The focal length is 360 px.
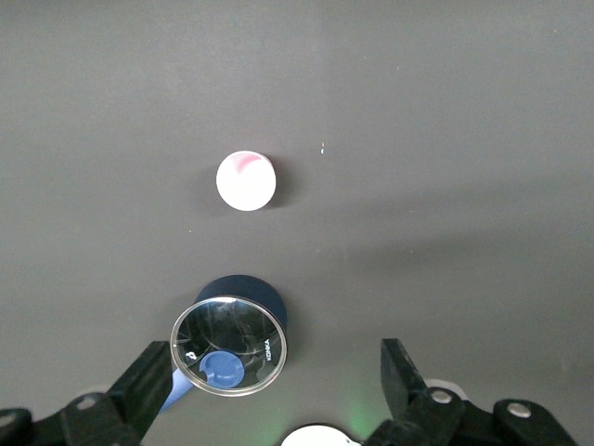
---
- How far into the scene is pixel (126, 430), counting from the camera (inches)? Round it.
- ~3 in
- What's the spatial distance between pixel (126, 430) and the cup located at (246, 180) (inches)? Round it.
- ~16 in
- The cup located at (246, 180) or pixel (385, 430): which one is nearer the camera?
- pixel (385, 430)
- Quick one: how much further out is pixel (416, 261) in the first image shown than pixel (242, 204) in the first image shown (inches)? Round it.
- ~4 in
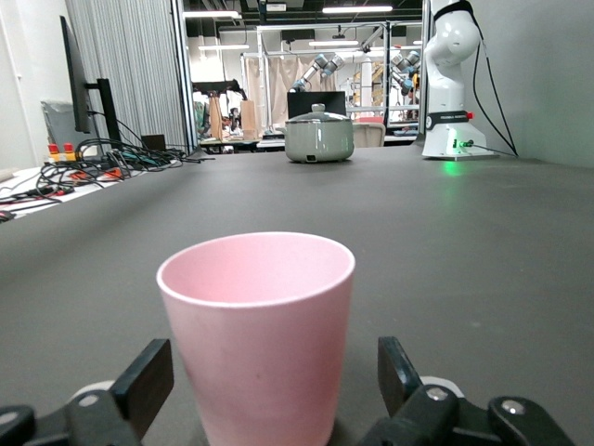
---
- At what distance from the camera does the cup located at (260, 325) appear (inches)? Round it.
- ~4 in
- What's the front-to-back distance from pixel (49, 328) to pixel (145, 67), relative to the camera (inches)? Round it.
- ~98 in
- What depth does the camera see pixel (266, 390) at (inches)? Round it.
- ~5 in
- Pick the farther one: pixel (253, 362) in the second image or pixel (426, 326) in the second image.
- pixel (426, 326) in the second image
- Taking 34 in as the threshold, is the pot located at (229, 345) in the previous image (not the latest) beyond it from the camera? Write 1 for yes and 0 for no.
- 0
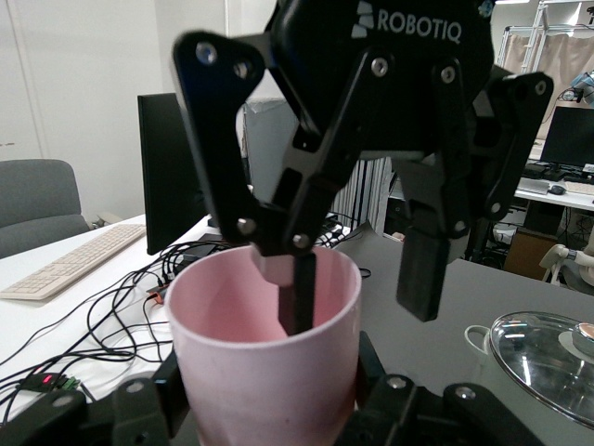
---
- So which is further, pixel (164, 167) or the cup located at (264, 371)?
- pixel (164, 167)
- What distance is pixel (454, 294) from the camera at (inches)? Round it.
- ~36 in
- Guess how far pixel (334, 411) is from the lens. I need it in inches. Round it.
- ~4 in
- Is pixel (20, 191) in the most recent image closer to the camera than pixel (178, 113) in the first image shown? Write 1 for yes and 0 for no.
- 0
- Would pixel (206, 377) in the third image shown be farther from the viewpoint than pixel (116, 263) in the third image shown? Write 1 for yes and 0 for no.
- 0
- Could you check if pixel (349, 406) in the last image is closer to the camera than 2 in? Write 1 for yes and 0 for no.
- 0
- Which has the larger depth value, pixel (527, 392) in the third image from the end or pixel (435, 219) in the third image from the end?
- pixel (527, 392) in the third image from the end
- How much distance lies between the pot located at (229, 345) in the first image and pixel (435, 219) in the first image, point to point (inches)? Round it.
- ~14 in
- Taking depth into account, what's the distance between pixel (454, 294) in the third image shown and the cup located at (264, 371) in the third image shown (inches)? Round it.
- ~37 in
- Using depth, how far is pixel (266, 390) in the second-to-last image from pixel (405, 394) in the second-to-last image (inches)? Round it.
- ~2 in
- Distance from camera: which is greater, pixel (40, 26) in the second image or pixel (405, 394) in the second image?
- pixel (40, 26) in the second image
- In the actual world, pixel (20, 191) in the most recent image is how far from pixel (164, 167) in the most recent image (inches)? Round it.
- ~46 in
